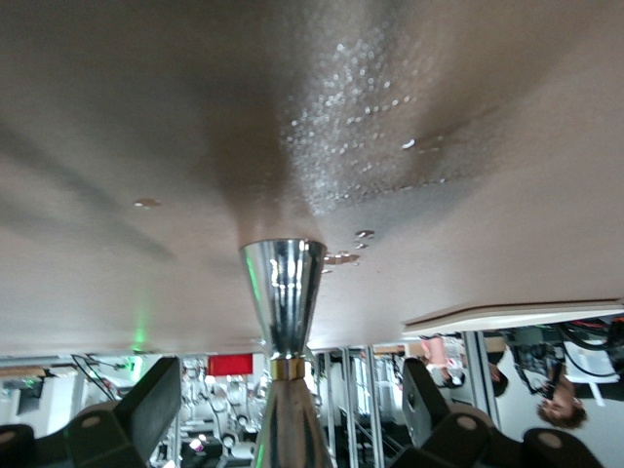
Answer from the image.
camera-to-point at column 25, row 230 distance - 13.6 cm
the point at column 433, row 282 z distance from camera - 27.9 cm
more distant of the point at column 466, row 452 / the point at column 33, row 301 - the point at column 33, row 301
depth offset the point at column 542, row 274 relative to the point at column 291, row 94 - 20.2 cm
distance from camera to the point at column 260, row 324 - 16.8 cm
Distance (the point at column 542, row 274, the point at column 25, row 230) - 30.7 cm
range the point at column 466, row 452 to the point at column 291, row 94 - 9.3 cm
